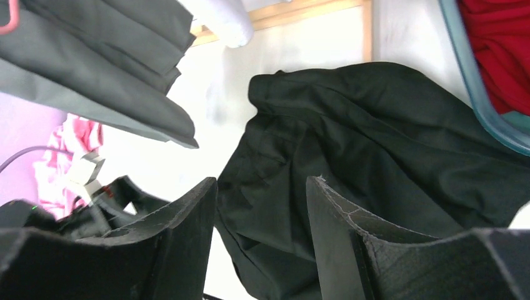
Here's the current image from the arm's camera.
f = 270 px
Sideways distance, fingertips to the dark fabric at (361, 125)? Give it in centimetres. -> 13.8 to the right
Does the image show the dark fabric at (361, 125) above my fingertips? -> yes
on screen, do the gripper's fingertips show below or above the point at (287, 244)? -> above
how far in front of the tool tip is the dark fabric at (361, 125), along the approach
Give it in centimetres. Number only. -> 18.4
